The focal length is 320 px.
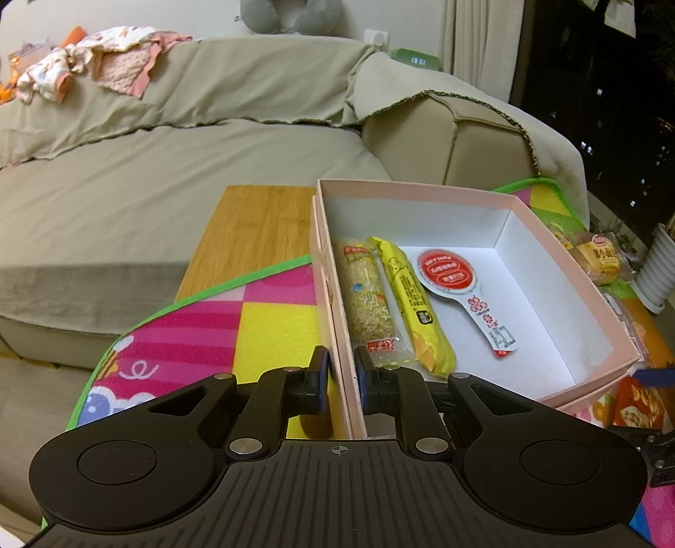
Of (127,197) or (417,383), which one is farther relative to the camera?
(127,197)

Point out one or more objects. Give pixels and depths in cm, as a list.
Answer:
- covered sofa (169, 168): 52.1 cm
- red-topped spoon-shaped packet (458, 287): 23.0 cm
- pink box (560, 257): 20.2 cm
- sesame bar (368, 299): 20.0 cm
- yellow snack bar (411, 301): 20.3 cm
- colourful play mat (261, 320): 20.8 cm

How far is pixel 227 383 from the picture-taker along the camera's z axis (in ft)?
0.27

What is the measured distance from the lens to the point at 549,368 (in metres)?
0.19

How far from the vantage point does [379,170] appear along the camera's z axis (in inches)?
24.21

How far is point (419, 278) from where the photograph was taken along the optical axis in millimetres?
233

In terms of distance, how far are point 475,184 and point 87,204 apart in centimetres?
64.7

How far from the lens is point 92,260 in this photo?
1.214 feet

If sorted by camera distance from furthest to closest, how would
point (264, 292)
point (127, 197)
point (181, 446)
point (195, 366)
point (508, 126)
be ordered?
point (127, 197) > point (508, 126) > point (264, 292) > point (195, 366) > point (181, 446)

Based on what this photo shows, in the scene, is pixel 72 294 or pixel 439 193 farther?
pixel 72 294

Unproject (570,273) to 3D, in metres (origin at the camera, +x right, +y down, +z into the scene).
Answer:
(0.176, -0.004, 0.193)

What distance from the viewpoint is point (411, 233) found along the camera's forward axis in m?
0.26

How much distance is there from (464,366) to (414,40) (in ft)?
3.83

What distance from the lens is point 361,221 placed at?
0.25m

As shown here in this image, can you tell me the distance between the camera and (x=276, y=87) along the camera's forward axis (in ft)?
2.48

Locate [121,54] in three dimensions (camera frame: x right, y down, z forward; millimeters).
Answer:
(-636, -659, 578)

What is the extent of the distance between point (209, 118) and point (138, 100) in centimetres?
24.6

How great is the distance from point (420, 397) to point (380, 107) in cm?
57.8
